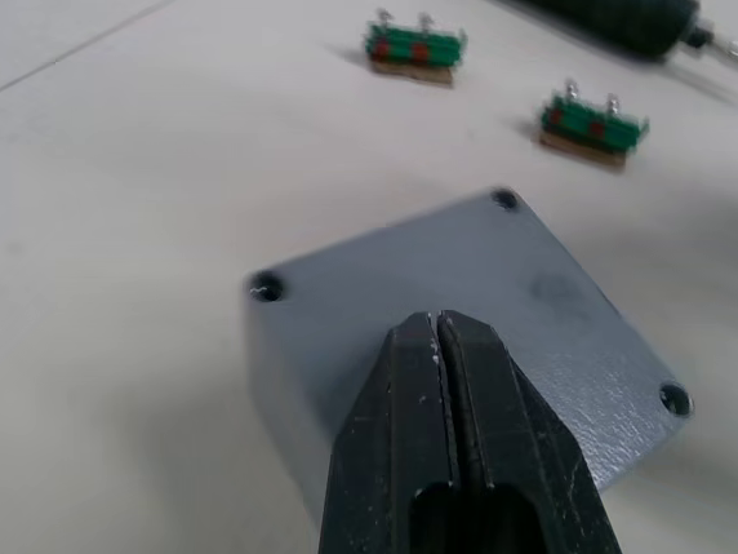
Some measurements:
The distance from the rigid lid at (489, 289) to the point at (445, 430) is 6 centimeters.
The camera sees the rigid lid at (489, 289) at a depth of 12 centimeters.
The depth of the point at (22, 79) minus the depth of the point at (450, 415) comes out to 12 centimeters.
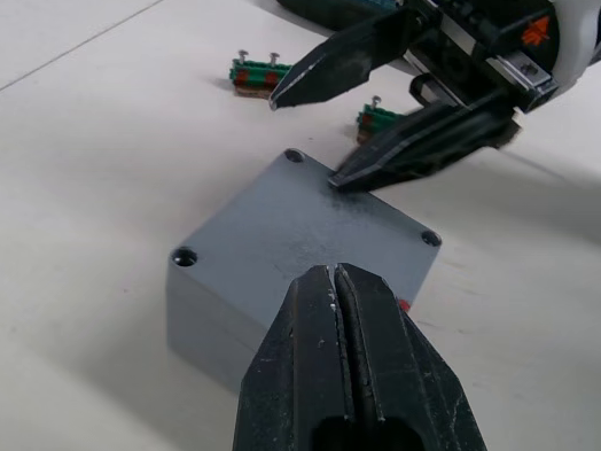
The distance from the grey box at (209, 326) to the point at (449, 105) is 12 centimeters.
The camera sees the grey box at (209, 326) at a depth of 14 centimeters.
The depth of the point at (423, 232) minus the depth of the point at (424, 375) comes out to 10 centimeters.
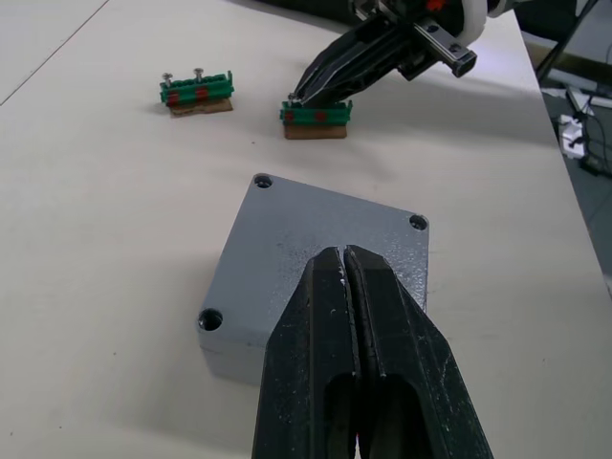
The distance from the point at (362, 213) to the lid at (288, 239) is 3 centimeters.
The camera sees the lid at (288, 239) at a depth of 14 centimeters.
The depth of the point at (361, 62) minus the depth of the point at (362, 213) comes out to 7 centimeters.
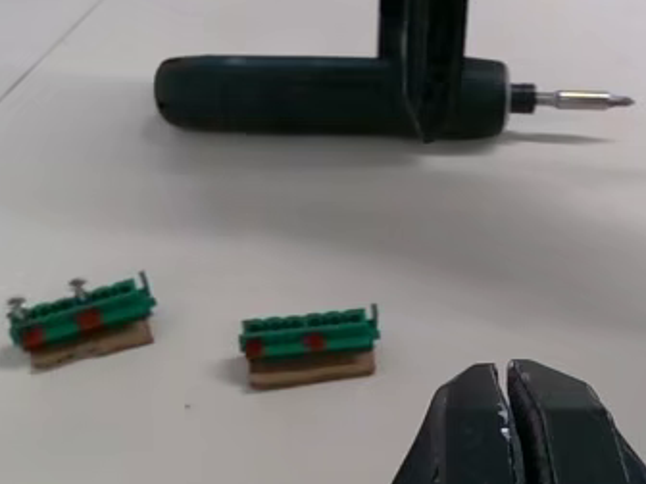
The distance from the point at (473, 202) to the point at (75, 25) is 29 centimeters.
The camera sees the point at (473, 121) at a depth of 36 centimeters.
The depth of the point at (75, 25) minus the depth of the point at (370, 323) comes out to 24 centimeters.
